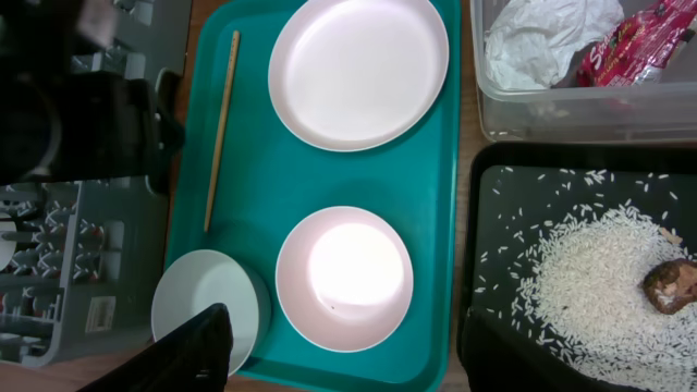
<question>How far from the camera would you say the black tray located at (501, 185) is?
(A) 31.3 cm
(B) 65.4 cm
(C) 7.2 cm
(D) 15.0 cm</question>
<answer>A</answer>
<question>In the real world, how wide is the pinkish bowl located at (345, 277)?
(A) 12.1 cm
(B) 7.2 cm
(C) 20.5 cm</question>
<answer>A</answer>
<question>How far back from the lens is the brown scrap located at (670, 285)?
(A) 25.0 cm
(B) 87.1 cm
(C) 46.7 cm</question>
<answer>A</answer>
<question>Report the point-to-point distance between the brown scrap located at (670, 285) and the red wrapper located at (643, 49).
(A) 6.4 cm
(B) 18.4 cm
(C) 3.8 cm
(D) 10.9 cm</question>
<answer>B</answer>
<question>Can you measure the paper wad located at (545, 45) to the black tray located at (501, 185)?
(A) 5.5 cm
(B) 54.8 cm
(C) 11.8 cm
(D) 25.5 cm</question>
<answer>C</answer>
